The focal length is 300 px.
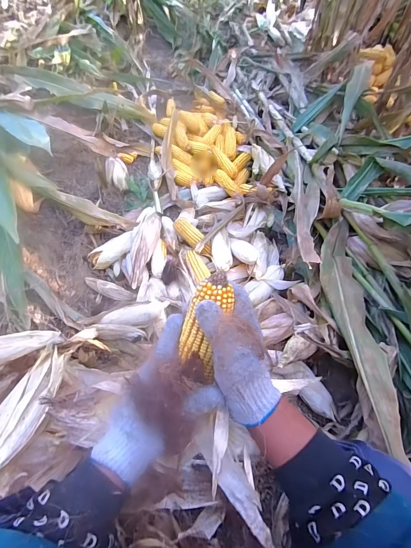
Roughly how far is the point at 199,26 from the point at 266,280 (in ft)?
7.781

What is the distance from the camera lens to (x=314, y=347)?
31.24 inches

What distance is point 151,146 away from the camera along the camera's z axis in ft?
4.874

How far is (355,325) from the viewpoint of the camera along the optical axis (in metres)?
0.759

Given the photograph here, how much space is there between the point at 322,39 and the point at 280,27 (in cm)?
65.1

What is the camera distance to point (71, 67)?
1.783 meters

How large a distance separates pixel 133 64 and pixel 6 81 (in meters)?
0.772

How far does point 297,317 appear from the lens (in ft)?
2.794

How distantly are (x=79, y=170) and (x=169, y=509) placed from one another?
131.6 centimetres

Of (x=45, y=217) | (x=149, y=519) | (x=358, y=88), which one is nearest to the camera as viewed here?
(x=149, y=519)

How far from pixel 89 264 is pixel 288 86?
4.350ft

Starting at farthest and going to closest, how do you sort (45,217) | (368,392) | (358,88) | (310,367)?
(358,88), (45,217), (310,367), (368,392)

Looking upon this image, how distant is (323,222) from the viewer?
3.480ft

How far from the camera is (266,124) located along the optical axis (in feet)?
4.869

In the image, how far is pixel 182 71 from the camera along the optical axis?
6.279 feet

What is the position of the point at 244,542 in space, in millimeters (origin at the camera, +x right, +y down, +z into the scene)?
(81, 552, 611)

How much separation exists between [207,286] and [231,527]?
1.980 ft

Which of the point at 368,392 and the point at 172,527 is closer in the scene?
the point at 172,527

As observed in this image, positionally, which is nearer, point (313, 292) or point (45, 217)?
point (313, 292)

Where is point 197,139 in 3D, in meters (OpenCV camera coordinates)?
(-0.041, -0.661, 1.460)

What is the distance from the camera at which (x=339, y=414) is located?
2.654 feet

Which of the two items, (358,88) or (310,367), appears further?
(358,88)

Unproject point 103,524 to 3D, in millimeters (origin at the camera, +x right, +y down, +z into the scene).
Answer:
(-99, 243, 288)
